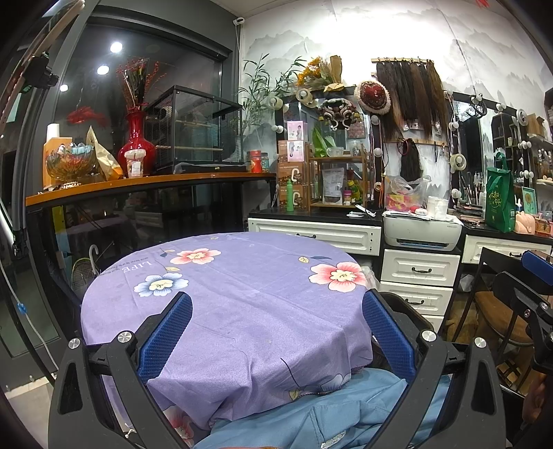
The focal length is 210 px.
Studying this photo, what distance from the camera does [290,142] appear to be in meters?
1.344

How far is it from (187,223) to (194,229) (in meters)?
0.083

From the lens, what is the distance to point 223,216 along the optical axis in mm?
1861

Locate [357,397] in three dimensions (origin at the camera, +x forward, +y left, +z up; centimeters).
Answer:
(25.3, -13.3, -27.4)

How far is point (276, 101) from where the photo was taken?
1.367 m

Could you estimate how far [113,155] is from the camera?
98.2 cm

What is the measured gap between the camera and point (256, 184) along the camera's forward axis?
174.0cm

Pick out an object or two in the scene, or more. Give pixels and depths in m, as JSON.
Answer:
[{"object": "worktop", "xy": [242, 297], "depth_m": 0.404}]

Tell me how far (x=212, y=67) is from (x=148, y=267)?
1900 millimetres

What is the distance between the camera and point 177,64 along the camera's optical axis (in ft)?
3.817

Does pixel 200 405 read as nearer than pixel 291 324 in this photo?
Yes

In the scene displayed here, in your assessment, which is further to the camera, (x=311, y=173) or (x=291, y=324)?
(x=311, y=173)

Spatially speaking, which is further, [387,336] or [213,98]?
[213,98]

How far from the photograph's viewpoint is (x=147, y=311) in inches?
13.07

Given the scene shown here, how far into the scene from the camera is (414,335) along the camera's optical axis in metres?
0.065

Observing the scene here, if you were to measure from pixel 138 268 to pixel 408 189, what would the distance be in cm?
116.2

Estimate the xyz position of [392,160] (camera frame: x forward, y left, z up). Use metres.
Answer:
(1.170, -0.745, 0.461)

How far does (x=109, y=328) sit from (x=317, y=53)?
6.341 ft
